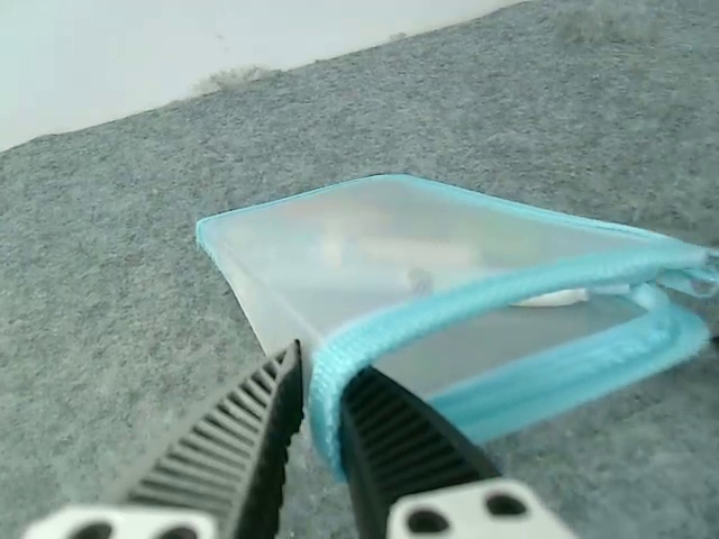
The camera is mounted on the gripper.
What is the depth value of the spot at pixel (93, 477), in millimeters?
206 millimeters
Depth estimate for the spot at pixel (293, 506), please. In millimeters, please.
186 millimeters
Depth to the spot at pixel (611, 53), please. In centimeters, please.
31.9 centimeters
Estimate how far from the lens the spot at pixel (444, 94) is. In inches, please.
12.9 inches
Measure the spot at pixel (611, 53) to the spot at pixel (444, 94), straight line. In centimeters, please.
10.6 centimeters
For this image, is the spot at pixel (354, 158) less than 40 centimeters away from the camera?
Yes
